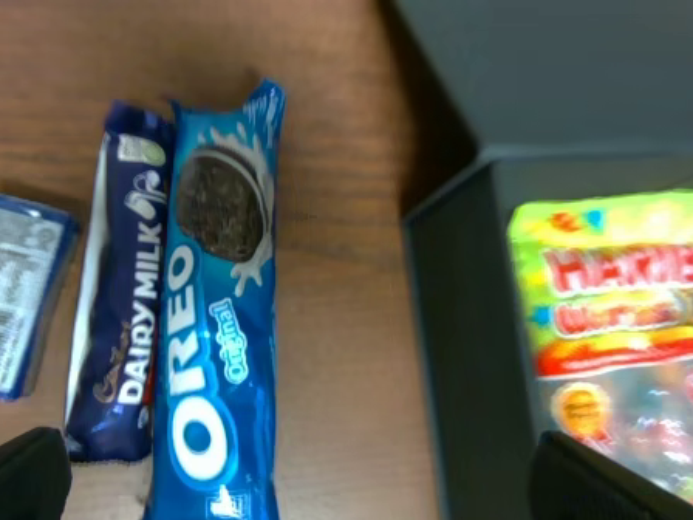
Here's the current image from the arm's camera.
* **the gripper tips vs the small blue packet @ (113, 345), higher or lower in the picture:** lower
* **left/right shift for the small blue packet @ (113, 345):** 7.1 centimeters left
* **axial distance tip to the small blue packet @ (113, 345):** 9.5 centimeters
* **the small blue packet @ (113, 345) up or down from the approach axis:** down
